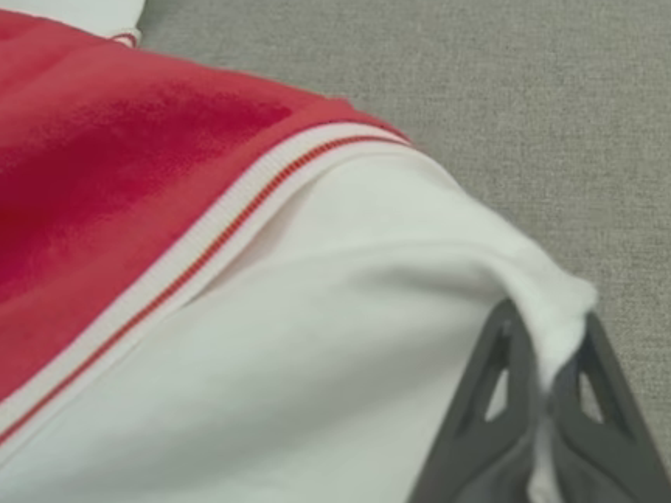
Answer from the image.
The camera sees point (618, 132) at a depth of 23.6cm.
From the camera's viewpoint, the farther of point (2, 395) and point (72, 132) is point (72, 132).
The range from the camera to point (98, 260) is 16.9cm.
Measured from the camera, point (488, 464) is 7.3cm away.
The segment joining point (72, 132) and point (488, 464) has a length of 13.8cm.
The distance from point (98, 260) to point (2, 395) is 3.1cm.
